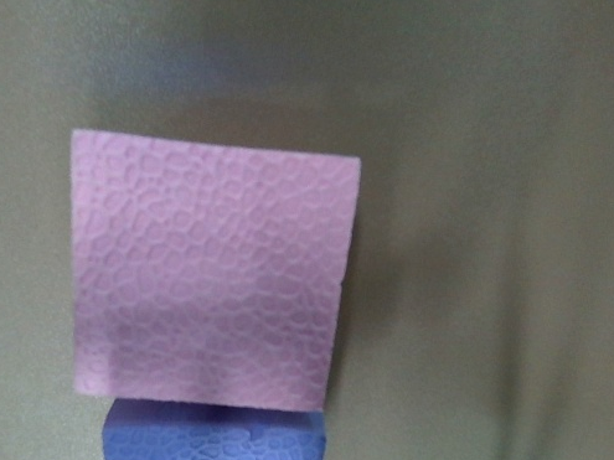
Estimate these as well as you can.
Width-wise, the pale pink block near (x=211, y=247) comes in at 6 centimetres.
